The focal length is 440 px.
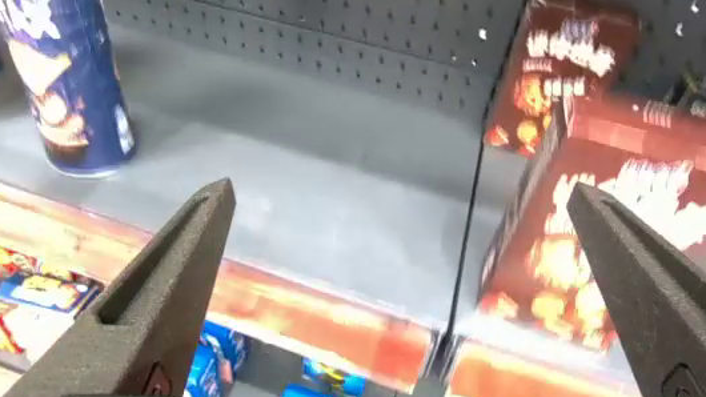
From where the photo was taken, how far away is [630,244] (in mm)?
96

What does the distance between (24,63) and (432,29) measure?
344mm

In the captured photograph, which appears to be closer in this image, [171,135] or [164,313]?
[164,313]

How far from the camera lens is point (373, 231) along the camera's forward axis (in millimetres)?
332

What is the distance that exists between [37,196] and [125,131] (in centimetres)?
7.7

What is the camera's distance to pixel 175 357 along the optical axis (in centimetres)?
8.9

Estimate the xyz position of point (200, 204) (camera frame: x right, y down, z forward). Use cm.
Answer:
(-3.8, 0.2, 11.2)

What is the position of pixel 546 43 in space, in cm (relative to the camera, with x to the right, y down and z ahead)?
(17.6, -14.1, 38.9)

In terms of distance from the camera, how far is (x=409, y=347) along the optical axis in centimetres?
27.6

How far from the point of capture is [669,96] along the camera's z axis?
0.413 meters

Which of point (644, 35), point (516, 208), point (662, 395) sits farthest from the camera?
point (644, 35)

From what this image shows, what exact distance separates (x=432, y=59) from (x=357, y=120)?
4.25 inches

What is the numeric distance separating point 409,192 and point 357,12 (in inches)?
8.63

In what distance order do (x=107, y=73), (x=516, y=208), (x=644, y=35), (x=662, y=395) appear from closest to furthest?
1. (x=662, y=395)
2. (x=516, y=208)
3. (x=107, y=73)
4. (x=644, y=35)

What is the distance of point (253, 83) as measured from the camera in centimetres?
47.1

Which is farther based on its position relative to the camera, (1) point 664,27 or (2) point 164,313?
(1) point 664,27

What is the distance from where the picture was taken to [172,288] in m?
0.088

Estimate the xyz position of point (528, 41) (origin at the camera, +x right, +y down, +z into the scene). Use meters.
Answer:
(0.160, -0.143, 0.392)

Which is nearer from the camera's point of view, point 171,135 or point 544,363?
point 544,363

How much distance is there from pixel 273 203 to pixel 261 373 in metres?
0.360

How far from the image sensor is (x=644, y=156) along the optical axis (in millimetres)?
188

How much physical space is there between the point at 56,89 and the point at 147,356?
0.292m

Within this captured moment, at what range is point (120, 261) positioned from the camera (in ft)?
1.036
